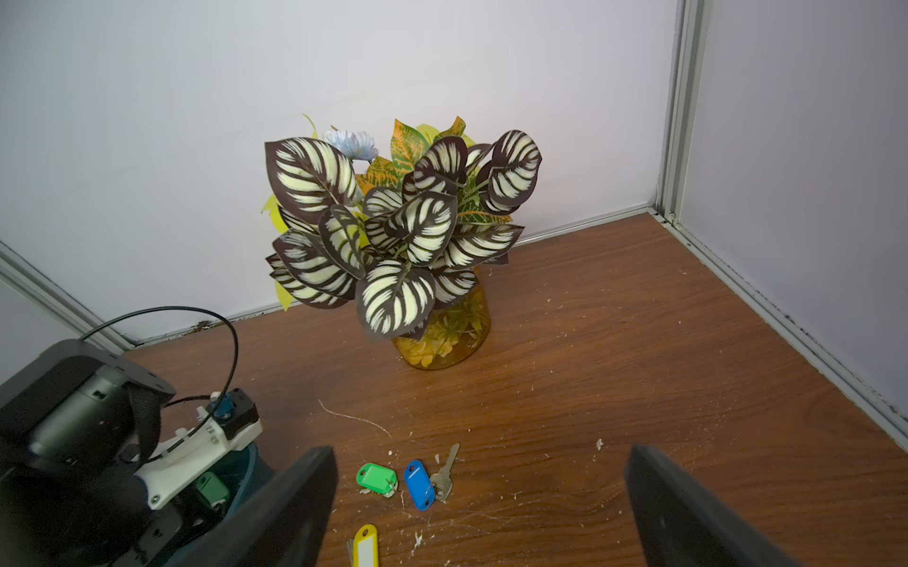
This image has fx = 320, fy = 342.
the blue-tagged key at (421, 489) left-right relation to gripper = left
lateral correction for the yellow-tagged key at (367, 536) = left
side shift to align with the green-tagged key at (376, 477) (centimetres; use signs: + is right) = -10.2
axial distance tip to the blue-tagged key at (421, 489) (centimetres) = 13.7
the yellow-tagged key at (367, 536) camera range (centimetres) = 30.3
gripper advance to level with the green-tagged key at (376, 477) (centimetres) = 15.5
